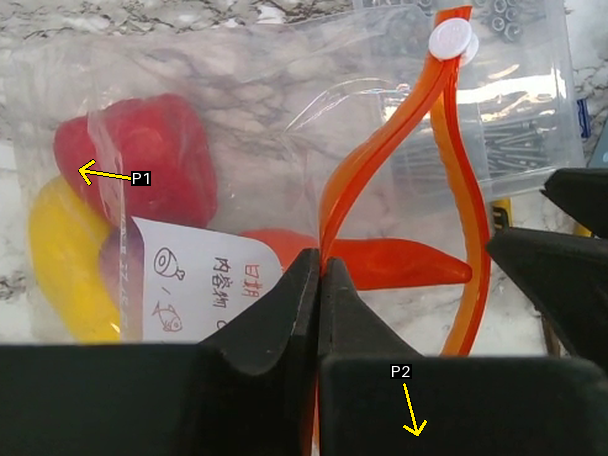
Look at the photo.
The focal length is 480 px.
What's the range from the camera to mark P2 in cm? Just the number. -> 2.9
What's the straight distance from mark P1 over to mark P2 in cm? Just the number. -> 27.1
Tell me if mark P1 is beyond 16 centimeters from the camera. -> yep
